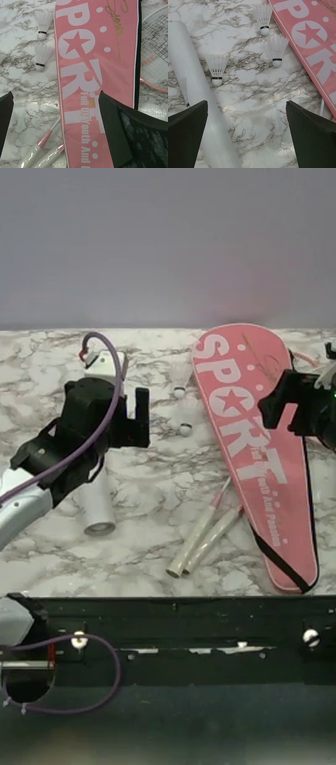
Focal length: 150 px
- Camera view: the pink racket heads at <164, 49> left or right of the gripper?
[A] right [B] left
- A
- Would the pink racket heads at <164, 49> remain out ahead of the end effector after it moves 5 inches forward?
[A] Yes [B] No
- A
